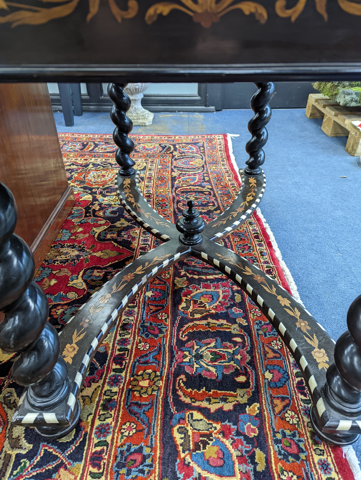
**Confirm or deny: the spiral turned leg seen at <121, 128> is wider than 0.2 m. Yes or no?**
no

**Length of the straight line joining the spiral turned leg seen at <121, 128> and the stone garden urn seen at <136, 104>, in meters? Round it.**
around 1.6 m

